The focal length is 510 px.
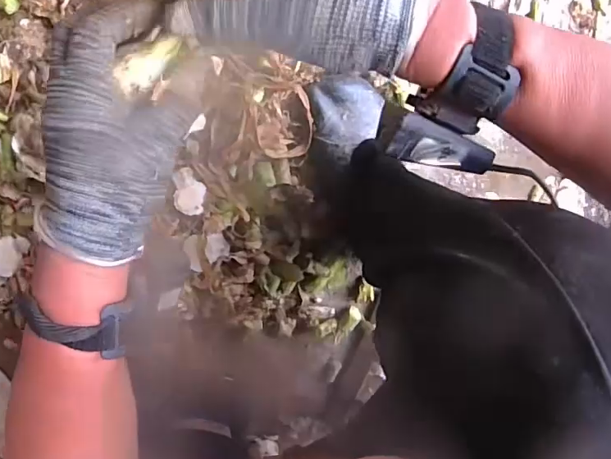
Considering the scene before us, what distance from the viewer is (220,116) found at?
42.6 cm

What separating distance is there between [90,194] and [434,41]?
18.8cm

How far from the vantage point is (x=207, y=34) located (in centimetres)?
23.7

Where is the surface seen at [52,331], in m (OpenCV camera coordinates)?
(-0.135, 0.058, 0.245)

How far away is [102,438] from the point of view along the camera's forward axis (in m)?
0.276

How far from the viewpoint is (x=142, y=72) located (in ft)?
0.840

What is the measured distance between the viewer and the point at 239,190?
47.6 centimetres

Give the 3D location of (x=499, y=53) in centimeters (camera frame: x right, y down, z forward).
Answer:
(10.0, -8.5, 23.1)

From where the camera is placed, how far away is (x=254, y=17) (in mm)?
230

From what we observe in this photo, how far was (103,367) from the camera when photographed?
268 millimetres

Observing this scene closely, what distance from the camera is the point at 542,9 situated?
1.629 feet

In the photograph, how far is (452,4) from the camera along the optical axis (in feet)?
0.762

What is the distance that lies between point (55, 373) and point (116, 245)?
0.287 feet

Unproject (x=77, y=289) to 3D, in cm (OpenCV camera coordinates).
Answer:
(-11.9, 3.3, 24.7)
